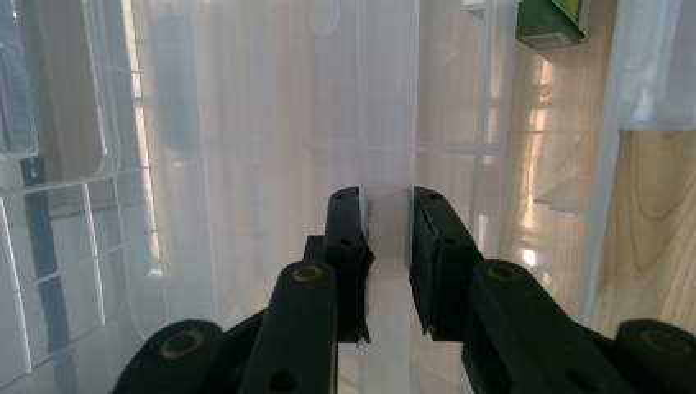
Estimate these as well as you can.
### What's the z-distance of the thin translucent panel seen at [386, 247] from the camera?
In camera coordinates, the thin translucent panel seen at [386, 247] has a depth of 0.094 m.

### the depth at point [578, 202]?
The distance between the lens and point [578, 202] is 0.201 m.

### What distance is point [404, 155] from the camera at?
The camera depth at point [404, 155] is 0.093 m.

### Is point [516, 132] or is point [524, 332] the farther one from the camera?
Of the two, point [516, 132] and point [524, 332], the farther is point [516, 132].

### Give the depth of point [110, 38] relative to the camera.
The distance between the lens and point [110, 38] is 0.260 m.

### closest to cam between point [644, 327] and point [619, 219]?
The nearer to the camera, of point [644, 327] and point [619, 219], is point [644, 327].

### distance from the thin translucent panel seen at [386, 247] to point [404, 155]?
The thin translucent panel seen at [386, 247] and point [404, 155] are 0.025 m apart.

